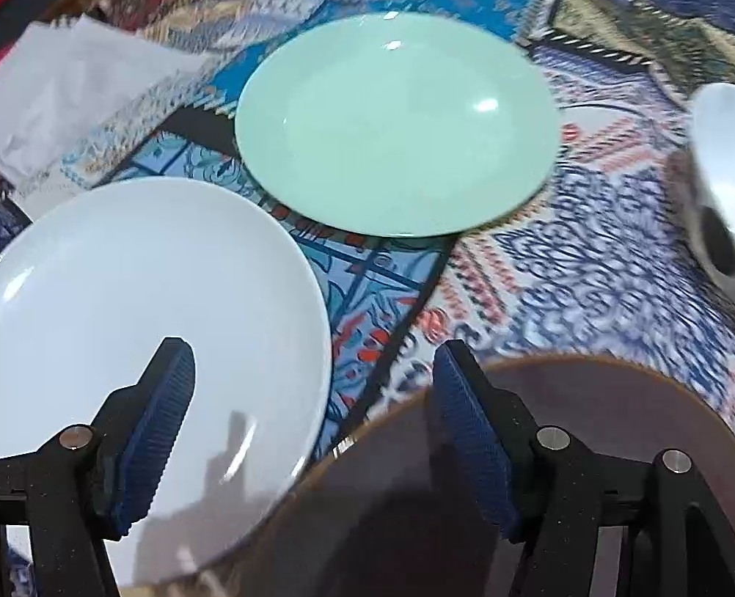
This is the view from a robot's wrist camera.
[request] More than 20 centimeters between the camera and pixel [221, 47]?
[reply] Yes.
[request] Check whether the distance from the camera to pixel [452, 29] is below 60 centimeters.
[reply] Yes.
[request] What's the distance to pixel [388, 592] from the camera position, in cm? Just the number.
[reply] 12
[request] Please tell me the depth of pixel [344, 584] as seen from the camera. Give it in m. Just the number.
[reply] 0.12
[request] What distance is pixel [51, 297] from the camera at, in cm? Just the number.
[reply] 19
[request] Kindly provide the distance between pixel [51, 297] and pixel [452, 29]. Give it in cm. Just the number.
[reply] 30
